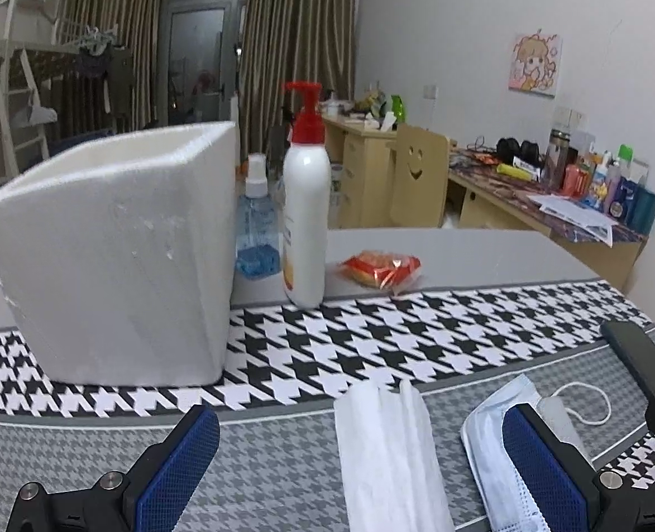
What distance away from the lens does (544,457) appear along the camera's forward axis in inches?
2.66

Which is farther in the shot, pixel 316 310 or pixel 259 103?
pixel 259 103

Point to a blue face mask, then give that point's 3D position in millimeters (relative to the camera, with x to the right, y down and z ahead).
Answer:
(497,471), at (93, 112, 148)

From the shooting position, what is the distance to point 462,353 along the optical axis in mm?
271

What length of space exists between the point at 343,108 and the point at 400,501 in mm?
2895

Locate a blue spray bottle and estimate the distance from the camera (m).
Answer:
(254, 236), 0.350 m

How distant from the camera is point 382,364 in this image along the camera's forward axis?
0.258m

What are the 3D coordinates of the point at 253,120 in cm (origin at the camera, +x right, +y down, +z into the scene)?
(-79.1, -152.4, 331.8)

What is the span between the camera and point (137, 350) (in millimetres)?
203

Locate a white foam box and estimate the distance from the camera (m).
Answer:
(118, 253), 0.168 m

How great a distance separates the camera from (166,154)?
0.290m

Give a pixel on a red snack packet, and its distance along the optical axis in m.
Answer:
(383, 270), 0.345 m

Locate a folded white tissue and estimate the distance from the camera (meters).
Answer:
(391, 477), 0.156 meters

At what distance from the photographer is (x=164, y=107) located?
3.151 meters

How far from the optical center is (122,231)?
0.162 m

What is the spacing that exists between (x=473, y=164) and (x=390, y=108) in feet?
5.847

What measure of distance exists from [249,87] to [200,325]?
11.764 feet

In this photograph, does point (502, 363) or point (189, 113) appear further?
point (189, 113)

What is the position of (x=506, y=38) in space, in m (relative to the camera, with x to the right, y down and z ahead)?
(0.824, -1.153, 1.243)

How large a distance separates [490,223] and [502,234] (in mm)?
348

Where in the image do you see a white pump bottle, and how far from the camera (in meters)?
(306, 209), 0.273 meters

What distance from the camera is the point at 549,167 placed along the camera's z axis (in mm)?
985

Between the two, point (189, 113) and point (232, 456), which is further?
point (189, 113)
